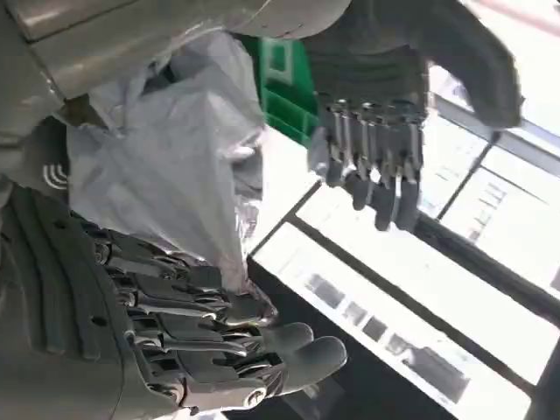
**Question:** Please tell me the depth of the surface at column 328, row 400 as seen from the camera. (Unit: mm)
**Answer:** 388 mm.

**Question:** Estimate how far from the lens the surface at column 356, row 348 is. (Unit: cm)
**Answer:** 41.4 cm.

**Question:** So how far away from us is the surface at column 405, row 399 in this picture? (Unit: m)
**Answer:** 0.386 m.

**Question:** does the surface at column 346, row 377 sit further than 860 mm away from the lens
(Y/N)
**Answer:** N.

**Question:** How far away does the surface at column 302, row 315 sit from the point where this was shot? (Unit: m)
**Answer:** 0.435 m.

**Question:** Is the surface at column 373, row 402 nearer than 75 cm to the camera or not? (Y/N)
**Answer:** Y.

